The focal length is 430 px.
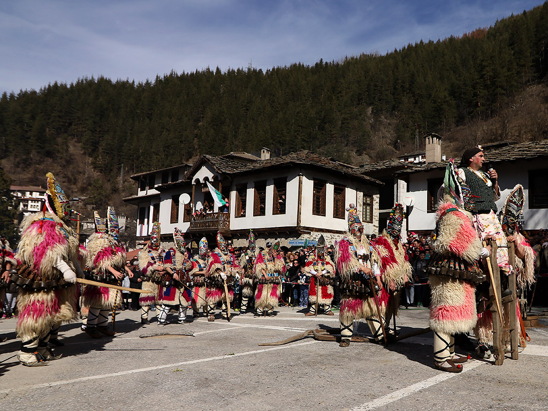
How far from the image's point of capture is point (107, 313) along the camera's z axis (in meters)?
8.91

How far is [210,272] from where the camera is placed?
462 inches

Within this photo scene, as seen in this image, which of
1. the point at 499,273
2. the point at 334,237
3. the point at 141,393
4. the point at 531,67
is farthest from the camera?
the point at 531,67

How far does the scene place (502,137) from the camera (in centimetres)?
4441

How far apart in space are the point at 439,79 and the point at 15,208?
6728 centimetres

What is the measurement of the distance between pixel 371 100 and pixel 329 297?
6664 centimetres

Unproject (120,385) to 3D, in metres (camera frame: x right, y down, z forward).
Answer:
(-1.76, 2.06, 4.92)

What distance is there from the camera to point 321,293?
12.7 m

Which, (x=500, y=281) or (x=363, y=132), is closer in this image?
(x=500, y=281)

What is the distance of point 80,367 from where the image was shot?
5934 millimetres

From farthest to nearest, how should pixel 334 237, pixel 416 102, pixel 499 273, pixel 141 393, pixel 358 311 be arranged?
pixel 416 102 > pixel 334 237 > pixel 358 311 > pixel 499 273 > pixel 141 393

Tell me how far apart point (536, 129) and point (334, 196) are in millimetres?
25752

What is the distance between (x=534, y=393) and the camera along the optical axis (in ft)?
14.3

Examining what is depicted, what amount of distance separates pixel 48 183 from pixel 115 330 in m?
4.80

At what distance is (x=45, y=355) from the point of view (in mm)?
6293

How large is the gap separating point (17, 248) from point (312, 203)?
21501mm

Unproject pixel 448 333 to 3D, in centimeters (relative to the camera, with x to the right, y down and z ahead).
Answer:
(215, 158, 531)

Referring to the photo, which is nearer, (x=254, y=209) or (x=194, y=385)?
(x=194, y=385)

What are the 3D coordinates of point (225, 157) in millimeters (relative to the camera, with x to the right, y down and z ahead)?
(-4241, -4149, 37188)

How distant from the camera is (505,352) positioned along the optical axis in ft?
19.8

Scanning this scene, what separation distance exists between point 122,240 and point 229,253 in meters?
44.8

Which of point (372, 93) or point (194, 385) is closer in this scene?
point (194, 385)

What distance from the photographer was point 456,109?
198 feet
